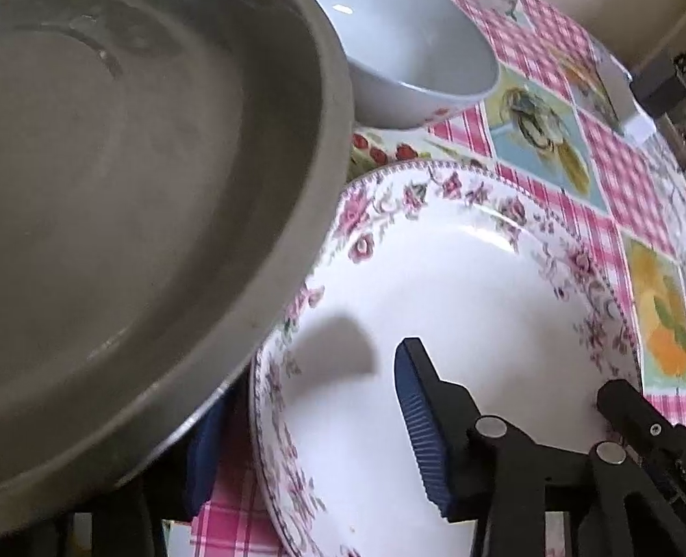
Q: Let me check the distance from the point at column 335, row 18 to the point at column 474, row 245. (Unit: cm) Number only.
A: 13.1
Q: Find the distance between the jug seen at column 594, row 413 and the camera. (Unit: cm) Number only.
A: not in view
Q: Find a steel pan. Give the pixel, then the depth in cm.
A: column 41, row 196, 9.2 cm
